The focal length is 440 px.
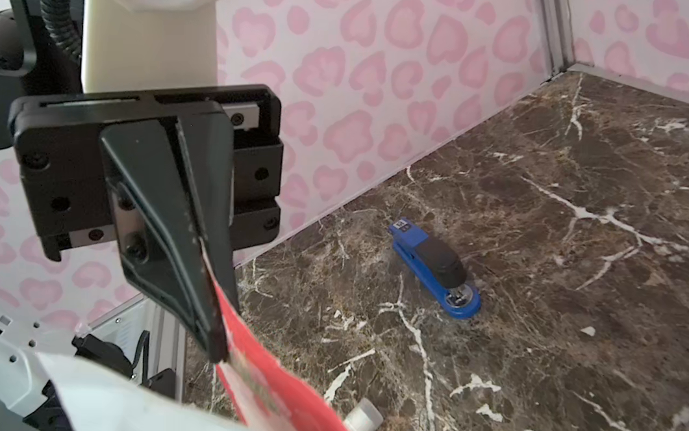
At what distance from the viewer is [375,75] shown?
2.318 feet

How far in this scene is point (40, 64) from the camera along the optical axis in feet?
0.699

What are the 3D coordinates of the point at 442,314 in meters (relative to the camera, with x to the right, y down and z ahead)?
(0.102, 0.097, 0.467)

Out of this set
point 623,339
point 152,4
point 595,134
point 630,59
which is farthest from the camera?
point 630,59

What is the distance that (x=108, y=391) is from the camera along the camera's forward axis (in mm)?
96

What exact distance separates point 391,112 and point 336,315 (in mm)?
359

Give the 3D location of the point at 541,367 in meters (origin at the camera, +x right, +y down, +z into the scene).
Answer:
(0.169, 0.122, 0.386)

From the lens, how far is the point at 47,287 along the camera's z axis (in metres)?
0.705

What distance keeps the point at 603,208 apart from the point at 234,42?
51.8 centimetres

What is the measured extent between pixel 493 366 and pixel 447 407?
54 millimetres

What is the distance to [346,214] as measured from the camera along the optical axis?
2.199 feet

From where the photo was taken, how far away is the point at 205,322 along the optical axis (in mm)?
122

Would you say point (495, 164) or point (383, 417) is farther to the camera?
point (495, 164)

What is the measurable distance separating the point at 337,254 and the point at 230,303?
1.596ft

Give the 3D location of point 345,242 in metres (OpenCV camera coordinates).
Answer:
(0.001, 0.036, 0.623)

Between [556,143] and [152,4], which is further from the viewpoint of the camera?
[556,143]

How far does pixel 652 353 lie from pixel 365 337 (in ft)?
0.840

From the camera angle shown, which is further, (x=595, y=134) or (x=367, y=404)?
(x=595, y=134)

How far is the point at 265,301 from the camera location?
604mm

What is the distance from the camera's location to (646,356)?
35.8 cm

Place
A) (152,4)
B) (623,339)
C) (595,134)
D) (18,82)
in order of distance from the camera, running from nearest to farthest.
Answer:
1. (152,4)
2. (18,82)
3. (623,339)
4. (595,134)

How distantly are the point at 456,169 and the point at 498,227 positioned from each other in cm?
14.0

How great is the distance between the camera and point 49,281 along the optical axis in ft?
2.301
